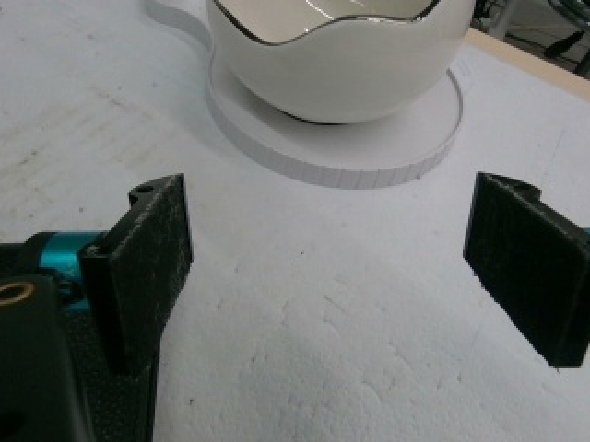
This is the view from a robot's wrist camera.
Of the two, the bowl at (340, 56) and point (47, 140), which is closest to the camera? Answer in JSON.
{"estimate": "bowl at (340, 56)"}
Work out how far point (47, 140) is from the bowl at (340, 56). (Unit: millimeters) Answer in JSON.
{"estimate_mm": 164}
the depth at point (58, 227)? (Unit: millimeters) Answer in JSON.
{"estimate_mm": 186}
